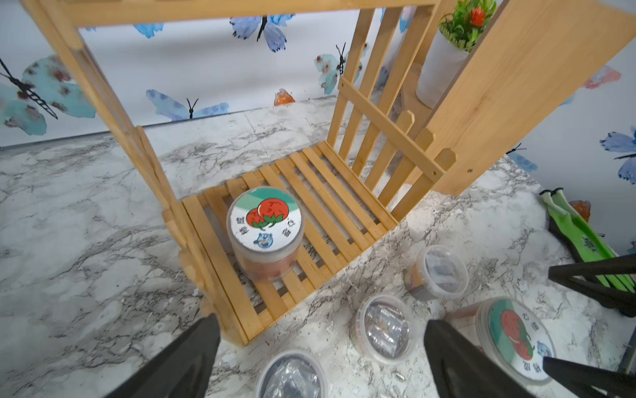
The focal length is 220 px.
sideways offset of the jar at pixel x=266, y=217 from fingertips ... 59 mm to the left.
the jar at pixel x=266, y=217 depth ... 239 mm.
